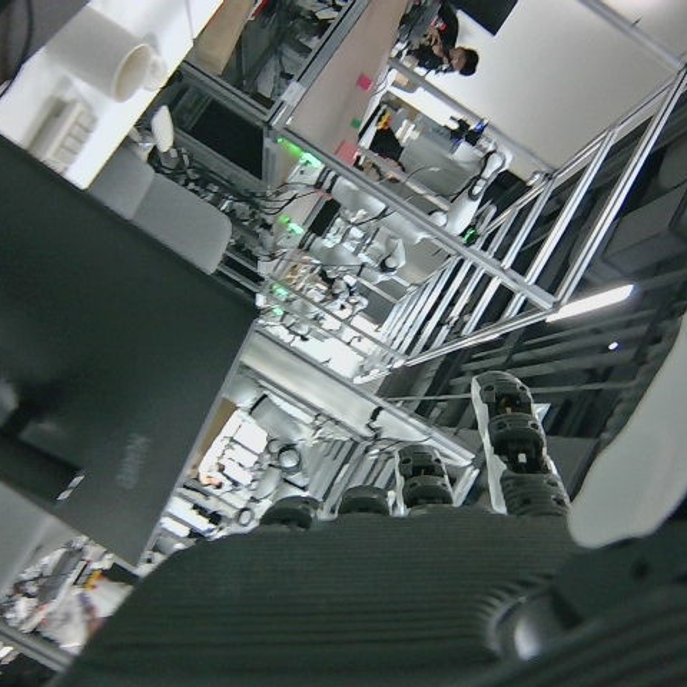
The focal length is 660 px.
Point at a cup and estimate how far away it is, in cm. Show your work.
Position in the image: (95, 49)
Edge pixels: (86, 80), (122, 27)
Span in the image = √((122 − 86)² + (80 − 27)²) = 64 px
Actual span ≈ 7.7 cm
Distance from the camera = focal length × actual span ÷ span in the image = 660 × 7.7 ÷ 64 = 79.4 cm
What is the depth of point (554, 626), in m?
0.088
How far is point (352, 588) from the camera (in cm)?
10.0
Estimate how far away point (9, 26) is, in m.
0.587
